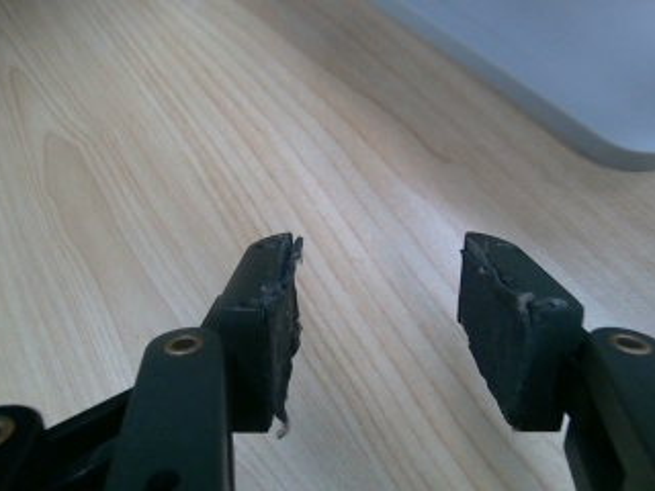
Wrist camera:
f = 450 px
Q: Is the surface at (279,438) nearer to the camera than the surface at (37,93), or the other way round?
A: The surface at (37,93) and the surface at (279,438) differ in depth, and the closer of them is the surface at (279,438).
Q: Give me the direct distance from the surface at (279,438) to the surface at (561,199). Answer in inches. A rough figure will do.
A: Measured point to point, the surface at (279,438) and the surface at (561,199) are 5 inches apart.
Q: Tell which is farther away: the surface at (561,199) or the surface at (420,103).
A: Out of the surface at (561,199) and the surface at (420,103), the one further from the camera is the surface at (420,103).
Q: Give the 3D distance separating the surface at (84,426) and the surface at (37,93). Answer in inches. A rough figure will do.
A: Taking depth into account, the surface at (84,426) and the surface at (37,93) are 9 inches apart.
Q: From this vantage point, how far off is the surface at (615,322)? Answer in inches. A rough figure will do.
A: The surface at (615,322) lies at roughly 5 inches from the camera.
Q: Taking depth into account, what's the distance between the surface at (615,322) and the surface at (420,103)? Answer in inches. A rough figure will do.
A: The straight-line distance between the surface at (615,322) and the surface at (420,103) is 4 inches.
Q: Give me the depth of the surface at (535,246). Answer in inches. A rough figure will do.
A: Seen from the camera, the surface at (535,246) lies at a depth of 6 inches.
